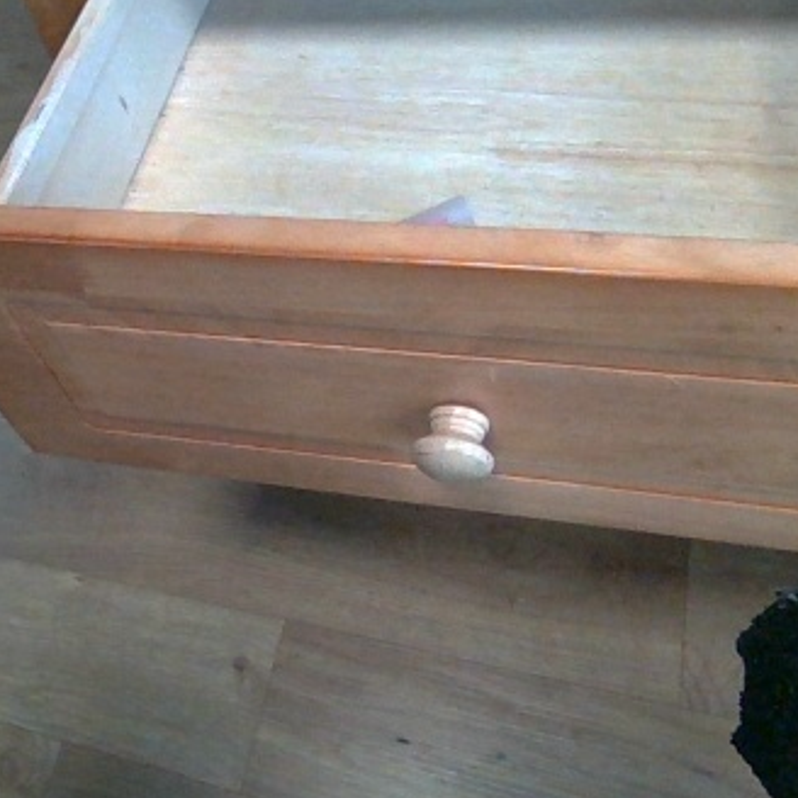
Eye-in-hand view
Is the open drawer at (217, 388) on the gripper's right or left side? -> Left.
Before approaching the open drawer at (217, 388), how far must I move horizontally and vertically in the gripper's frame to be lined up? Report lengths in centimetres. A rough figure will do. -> 2cm left, 9cm down.
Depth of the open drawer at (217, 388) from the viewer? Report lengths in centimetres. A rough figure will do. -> 32cm.
